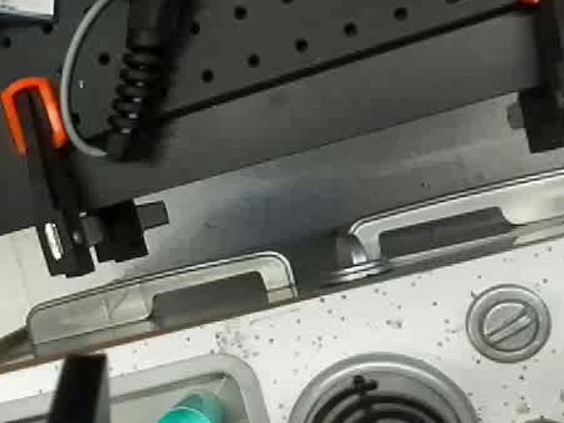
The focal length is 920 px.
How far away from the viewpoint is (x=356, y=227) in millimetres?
715

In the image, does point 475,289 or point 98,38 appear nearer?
point 98,38

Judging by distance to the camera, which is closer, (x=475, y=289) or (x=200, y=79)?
(x=200, y=79)

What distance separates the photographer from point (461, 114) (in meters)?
1.154

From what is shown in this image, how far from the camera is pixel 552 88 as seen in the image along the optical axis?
460 millimetres

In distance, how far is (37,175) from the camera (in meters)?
0.473

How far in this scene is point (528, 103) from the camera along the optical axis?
1.687ft

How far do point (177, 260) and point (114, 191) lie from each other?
717 mm

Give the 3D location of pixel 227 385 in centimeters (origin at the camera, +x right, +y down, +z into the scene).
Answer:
(-3.9, 12.5, 65.3)

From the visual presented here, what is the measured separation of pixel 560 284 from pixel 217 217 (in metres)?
0.651

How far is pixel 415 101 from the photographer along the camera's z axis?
1.592ft

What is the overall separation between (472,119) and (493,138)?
3.4 cm

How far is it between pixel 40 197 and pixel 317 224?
739 mm

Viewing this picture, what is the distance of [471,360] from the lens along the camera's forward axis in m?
0.621

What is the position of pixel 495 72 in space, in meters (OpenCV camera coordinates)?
(0.106, -0.069, 0.478)

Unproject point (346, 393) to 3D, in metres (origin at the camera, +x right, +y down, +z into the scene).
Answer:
(0.043, 0.125, 0.630)

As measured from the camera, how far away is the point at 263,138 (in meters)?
0.497

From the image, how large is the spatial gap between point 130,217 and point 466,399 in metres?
0.256

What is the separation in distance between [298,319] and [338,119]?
0.190 meters

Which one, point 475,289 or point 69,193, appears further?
point 475,289

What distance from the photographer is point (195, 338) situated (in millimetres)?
647
